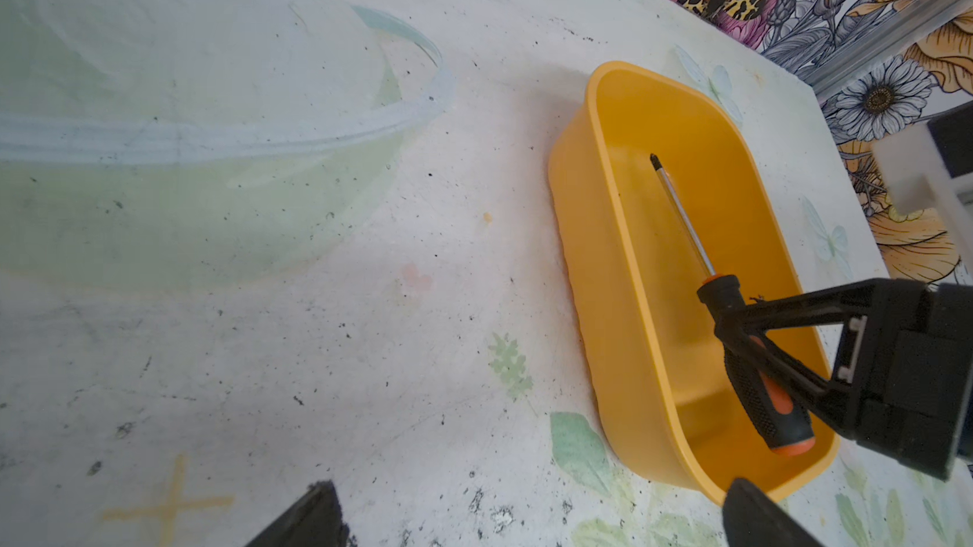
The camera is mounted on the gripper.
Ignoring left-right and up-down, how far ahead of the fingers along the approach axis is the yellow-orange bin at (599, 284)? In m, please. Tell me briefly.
Roughly 0.139 m ahead of the tips.

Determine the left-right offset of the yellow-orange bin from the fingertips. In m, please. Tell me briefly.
Just about 0.039 m to the right.

